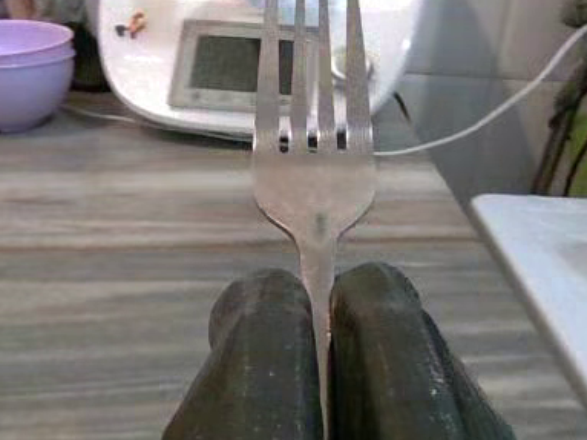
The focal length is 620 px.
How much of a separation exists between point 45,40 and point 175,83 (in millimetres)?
151

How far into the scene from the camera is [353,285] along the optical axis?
0.089 meters

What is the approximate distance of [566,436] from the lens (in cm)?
23.2

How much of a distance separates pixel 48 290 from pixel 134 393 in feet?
0.322

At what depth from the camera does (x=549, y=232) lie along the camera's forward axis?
431 mm

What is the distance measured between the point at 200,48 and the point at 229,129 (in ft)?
0.263

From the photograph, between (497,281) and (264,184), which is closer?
(264,184)

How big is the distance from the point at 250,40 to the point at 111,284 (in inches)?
11.76

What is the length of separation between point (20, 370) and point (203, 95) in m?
0.329

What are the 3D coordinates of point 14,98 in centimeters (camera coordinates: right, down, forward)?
(-23.6, -10.2, 53.1)

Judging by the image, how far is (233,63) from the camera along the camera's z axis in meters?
0.542

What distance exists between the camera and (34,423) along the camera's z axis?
8.85 inches

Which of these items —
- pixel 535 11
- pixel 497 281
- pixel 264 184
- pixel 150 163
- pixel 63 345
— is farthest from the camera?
pixel 535 11

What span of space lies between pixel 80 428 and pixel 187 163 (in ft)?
0.990

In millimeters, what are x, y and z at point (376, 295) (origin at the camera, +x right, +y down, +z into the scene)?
(11, 10, 83)

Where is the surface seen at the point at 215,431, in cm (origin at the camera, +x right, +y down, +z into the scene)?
(-0.8, 2.1, 5.9)

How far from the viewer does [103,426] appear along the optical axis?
22.5 cm

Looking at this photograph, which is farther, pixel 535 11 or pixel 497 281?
pixel 535 11

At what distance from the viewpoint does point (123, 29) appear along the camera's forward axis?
561 millimetres

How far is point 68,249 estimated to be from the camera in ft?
1.171

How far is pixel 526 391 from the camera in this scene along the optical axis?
0.257 m

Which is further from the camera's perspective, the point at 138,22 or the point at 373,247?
the point at 138,22

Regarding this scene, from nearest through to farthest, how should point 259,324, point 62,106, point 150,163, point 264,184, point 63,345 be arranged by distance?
point 259,324 → point 264,184 → point 63,345 → point 150,163 → point 62,106
